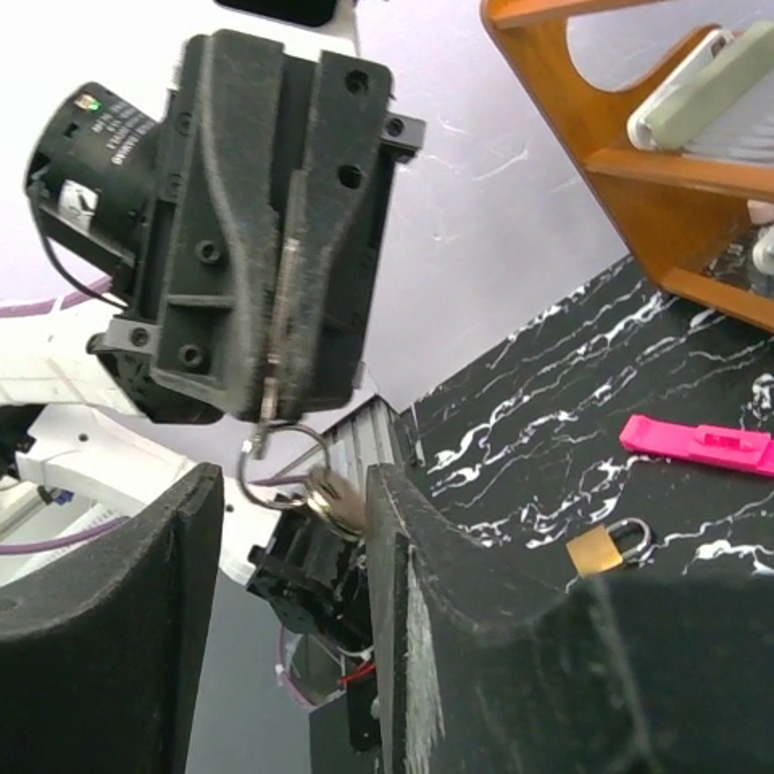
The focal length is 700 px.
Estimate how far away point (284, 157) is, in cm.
18.8
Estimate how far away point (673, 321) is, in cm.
60.5
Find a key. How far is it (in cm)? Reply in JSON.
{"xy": [332, 503], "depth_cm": 55.2}
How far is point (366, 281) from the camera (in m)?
0.22
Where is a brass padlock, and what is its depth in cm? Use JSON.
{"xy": [594, 549], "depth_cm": 49.4}
